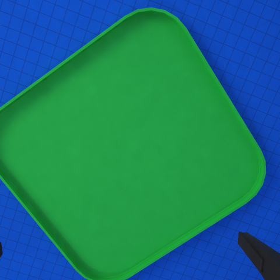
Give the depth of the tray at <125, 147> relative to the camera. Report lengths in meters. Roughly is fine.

0.27 m

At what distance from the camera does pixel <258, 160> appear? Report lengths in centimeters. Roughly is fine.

29 cm

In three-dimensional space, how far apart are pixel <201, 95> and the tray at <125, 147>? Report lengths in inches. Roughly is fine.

4 in

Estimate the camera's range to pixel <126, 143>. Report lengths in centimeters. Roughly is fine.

27 cm

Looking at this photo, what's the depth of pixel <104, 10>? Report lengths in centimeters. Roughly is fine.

25 cm

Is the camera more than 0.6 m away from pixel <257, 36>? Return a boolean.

false

